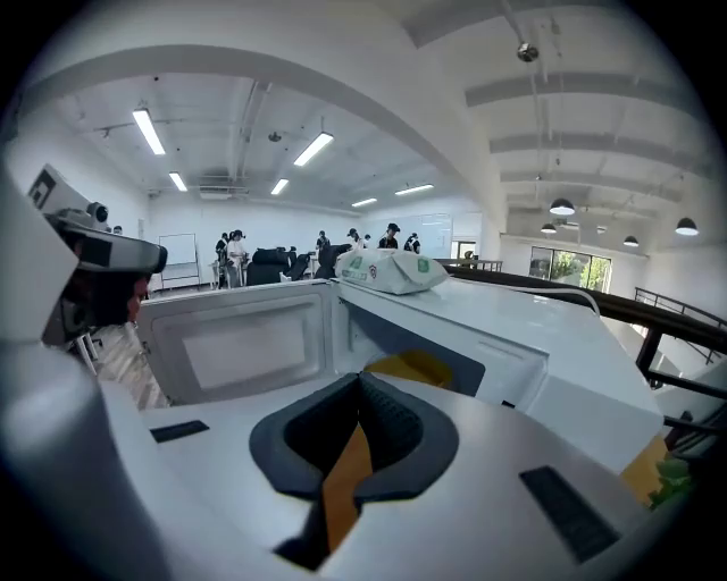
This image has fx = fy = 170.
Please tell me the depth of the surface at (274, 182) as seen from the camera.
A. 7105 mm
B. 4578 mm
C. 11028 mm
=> B
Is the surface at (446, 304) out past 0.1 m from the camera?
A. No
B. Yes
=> B
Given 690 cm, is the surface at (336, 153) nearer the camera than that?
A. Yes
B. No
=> A
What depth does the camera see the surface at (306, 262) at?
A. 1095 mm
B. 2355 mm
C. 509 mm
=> B
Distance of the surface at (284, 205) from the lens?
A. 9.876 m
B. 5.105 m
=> B
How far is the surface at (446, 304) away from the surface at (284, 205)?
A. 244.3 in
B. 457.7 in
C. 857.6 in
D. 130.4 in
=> A
